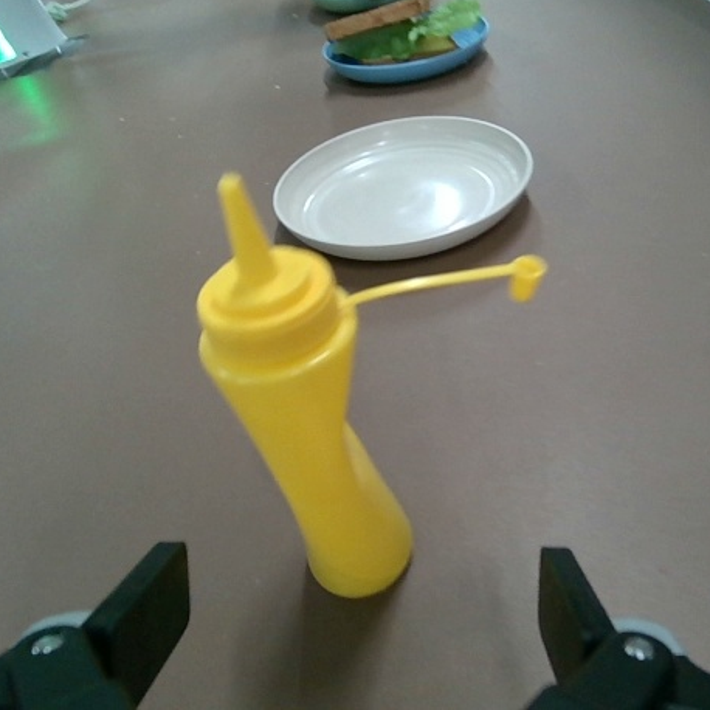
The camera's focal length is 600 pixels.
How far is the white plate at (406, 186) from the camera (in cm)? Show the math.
Physical size ≈ 19.7 cm
Opposite edges: (276, 214), (532, 162)
Size in the image = √((532 − 276)² + (214 − 162)²) = 261 px
Depth = focal length × physical size / size in the image = 600 × 19.7 / 261 = 45.3 cm
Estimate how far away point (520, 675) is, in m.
0.220
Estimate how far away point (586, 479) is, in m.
0.275
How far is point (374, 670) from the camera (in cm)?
22.9
